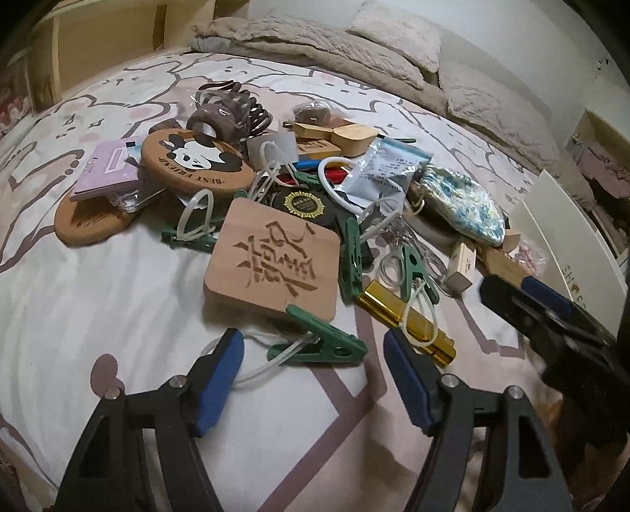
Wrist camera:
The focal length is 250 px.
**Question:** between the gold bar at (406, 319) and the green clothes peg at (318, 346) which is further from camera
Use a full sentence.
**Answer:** Out of the gold bar at (406, 319) and the green clothes peg at (318, 346), the one further from the camera is the gold bar.

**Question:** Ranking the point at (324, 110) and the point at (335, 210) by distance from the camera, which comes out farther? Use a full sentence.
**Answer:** As for the point at (324, 110) and the point at (335, 210), the farther away is the point at (324, 110).

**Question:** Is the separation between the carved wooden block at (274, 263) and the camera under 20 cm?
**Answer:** Yes

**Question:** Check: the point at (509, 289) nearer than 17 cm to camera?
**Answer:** Yes

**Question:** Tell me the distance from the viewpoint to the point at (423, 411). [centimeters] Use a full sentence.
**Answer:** The camera is separated from the point at (423, 411) by 6.4 cm.

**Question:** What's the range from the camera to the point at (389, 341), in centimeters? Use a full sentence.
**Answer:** The range from the camera to the point at (389, 341) is 10.8 cm.

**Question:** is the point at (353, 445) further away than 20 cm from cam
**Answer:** No

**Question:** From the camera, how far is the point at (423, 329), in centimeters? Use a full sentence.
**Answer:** By my estimate, the point at (423, 329) is 14.6 cm from the camera.

